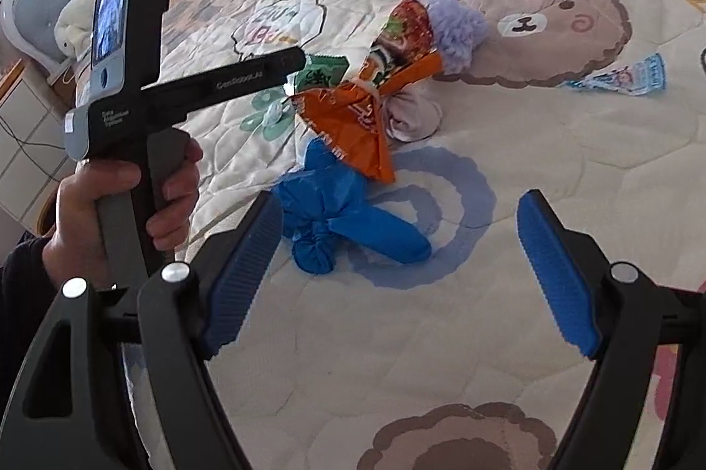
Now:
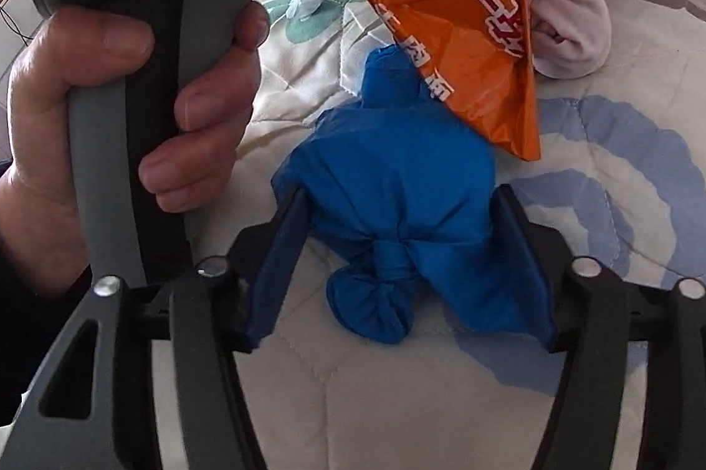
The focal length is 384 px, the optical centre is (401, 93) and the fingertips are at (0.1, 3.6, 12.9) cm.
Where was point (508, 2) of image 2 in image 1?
[366, 108]
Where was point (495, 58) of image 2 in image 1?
[365, 136]
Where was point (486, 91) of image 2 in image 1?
[363, 152]
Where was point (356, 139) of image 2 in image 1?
[302, 179]
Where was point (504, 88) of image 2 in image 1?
[371, 150]
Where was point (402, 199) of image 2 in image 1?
[323, 201]
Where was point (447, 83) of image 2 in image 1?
[343, 150]
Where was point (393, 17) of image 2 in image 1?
[313, 123]
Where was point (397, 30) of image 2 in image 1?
[315, 129]
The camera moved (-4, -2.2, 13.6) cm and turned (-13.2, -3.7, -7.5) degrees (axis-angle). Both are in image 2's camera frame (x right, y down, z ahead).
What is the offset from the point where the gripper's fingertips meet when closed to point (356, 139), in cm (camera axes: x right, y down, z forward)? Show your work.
Match in image 1: (302, 179)
Lens distortion: too large to triangulate
Depth ~ 11.4 cm
Right of the camera = (x - centre x) * depth / focal length = (356 - 401) * 11.4 / 384 = -1.3 cm
Down from the camera = (y - centre y) * depth / focal length = (139 - 93) * 11.4 / 384 = 1.4 cm
Offset = (right, down, depth) - fingertips = (-1.3, 1.4, 11.4) - (0.1, 3.6, 12.9) = (-1.4, -2.2, -1.5) cm
Is that point where the fingertips would close? no
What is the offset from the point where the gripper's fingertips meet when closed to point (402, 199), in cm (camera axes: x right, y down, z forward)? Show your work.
Match in image 1: (323, 201)
Lens distortion: too large to triangulate
Depth ~ 10.2 cm
Right of the camera = (x - centre x) * depth / focal length = (402 - 401) * 10.2 / 384 = 0.0 cm
Down from the camera = (y - centre y) * depth / focal length = (199 - 93) * 10.2 / 384 = 2.8 cm
Offset = (right, down, depth) - fingertips = (0.0, 2.8, 10.2) - (0.1, 3.6, 12.9) = (-0.1, -0.8, -2.7) cm
Is that point where the fingertips would close? maybe
